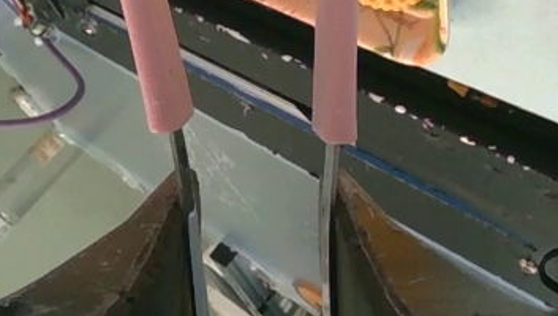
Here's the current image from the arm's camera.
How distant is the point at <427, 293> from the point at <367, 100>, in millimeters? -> 242 millimeters
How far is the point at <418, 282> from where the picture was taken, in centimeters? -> 8.5 centimeters
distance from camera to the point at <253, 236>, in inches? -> 28.6 inches
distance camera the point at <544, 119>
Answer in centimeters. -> 27.1 centimeters
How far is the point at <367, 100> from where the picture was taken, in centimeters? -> 31.8 centimeters
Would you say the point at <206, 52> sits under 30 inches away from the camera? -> yes
